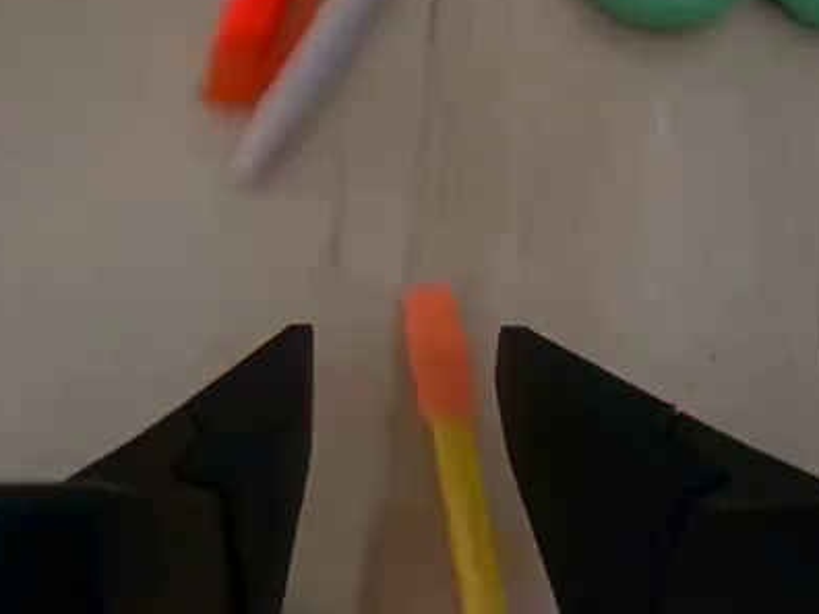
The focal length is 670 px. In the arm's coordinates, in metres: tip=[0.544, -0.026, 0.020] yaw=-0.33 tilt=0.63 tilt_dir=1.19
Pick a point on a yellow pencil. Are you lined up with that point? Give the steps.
Yellow pencil: pixel (451, 449)
Where the gripper would land if lowered vertically: (406, 374)
Error right in the picture ≈ 0.009 m
Error up in the picture ≈ -0.014 m
Picture right, in the arm's axes = (cos(yaw), sin(yaw)) = (cos(-0.33), sin(-0.33)) = (0.946, -0.324)
Picture up, in the arm's axes = (-sin(yaw), cos(yaw)) = (0.324, 0.946)
Move = error right × picture right + error up × picture up = 0.009 × (0.946, -0.324) + (-0.014) × (0.324, 0.946) = (0.004, -0.016) m
Target = tip + move = (0.544, -0.026) + (0.004, -0.016) = (0.548, -0.042) m
Length of the move = √(0.004² + (-0.016)²) = 0.016 m
Lined up (within 0.02 m)? 0.016 < 0.02, so yes
